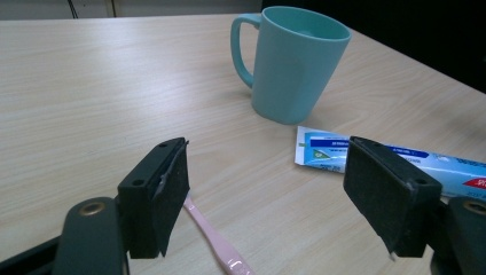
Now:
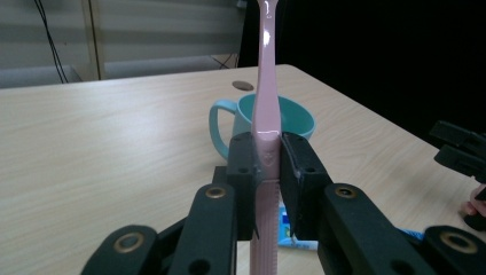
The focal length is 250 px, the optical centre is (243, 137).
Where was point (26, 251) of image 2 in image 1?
[45, 154]
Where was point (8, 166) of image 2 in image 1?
[26, 84]
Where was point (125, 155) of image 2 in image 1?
[142, 80]
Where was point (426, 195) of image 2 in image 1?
[474, 134]
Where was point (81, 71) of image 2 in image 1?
hidden
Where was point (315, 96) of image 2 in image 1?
hidden
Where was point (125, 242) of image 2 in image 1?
on the gripper
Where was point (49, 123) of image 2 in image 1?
[66, 50]
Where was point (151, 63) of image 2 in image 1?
hidden
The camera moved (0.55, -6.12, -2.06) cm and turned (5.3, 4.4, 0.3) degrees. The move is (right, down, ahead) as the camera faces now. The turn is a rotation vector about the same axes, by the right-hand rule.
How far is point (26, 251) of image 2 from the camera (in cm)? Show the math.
Same point in image 1: (45, 154)
Lens distortion: small
Corrected for the turn = (45, 154) rotated by (-5.3, -4.4, -0.3) degrees = (9, 181)
Disparity in y = 181 − 251 = -70 px
Pixels from centre = 181 − 137 = 44 px
Depth = (focal length × move down − pixels from centre × move ahead) ÷ disparity = (250 × (-6.12) − 44 × (-2.06)) ÷ (-70) = (-1530 − (-90.64)) ÷ (-70) = -1439.36 ÷ (-70) = 20.6 cm
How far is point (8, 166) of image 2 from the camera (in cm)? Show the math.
Same point in image 1: (26, 84)
Lens distortion: small
Corrected for the turn = (26, 84) rotated by (-5.3, -4.4, -0.3) degrees = (-6, 106)
Disparity in y = 106 − 166 = -60 px
Pixels from centre = 106 − 137 = -31 px
Depth = (focal length × move down − pixels from centre × move ahead) ÷ disparity = (250 × (-6.12) − (-31) × (-2.06)) ÷ (-60) = (-1530 − 63.86) ÷ (-60) = -1593.86 ÷ (-60) = 26.6 cm
